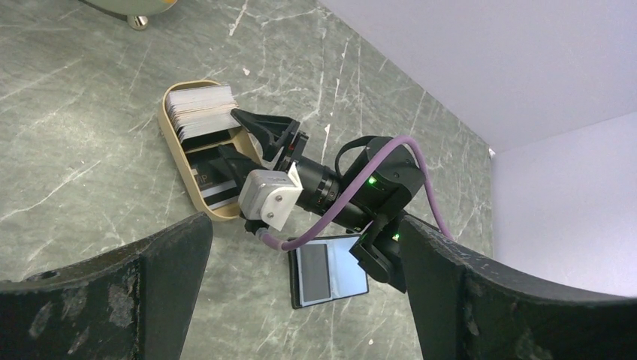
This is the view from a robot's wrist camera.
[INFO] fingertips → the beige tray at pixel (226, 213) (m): 0.32
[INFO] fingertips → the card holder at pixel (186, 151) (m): 0.31
